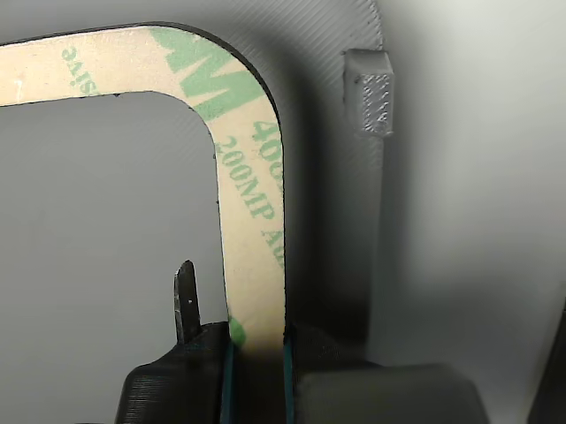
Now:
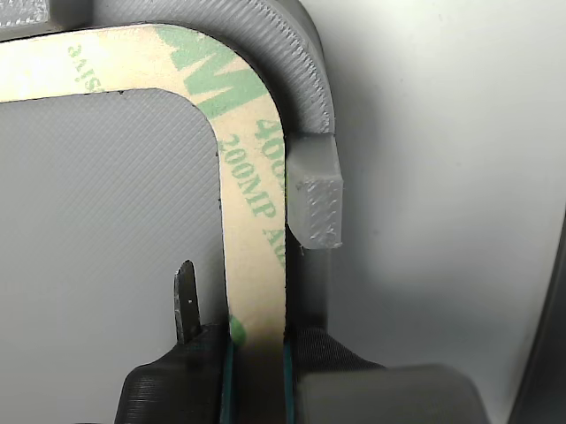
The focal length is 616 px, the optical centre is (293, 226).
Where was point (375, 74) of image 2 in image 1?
[422, 21]
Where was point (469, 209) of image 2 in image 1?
[508, 151]
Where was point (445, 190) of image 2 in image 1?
[486, 131]
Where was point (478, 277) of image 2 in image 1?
[517, 219]
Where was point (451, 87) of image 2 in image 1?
[490, 36]
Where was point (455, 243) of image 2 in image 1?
[496, 183]
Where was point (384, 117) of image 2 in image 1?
[431, 59]
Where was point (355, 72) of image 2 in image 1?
[404, 18]
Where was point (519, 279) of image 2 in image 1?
[556, 223]
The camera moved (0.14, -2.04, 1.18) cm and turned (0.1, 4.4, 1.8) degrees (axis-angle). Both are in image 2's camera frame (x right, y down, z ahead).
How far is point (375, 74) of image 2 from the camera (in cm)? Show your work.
In image 1: (422, 21)
Lens distortion: too large to triangulate
Depth by eye ~ 15.4 cm
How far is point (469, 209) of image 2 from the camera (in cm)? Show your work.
In image 1: (508, 151)
Lens distortion: too large to triangulate
Depth by eye ~ 17.3 cm
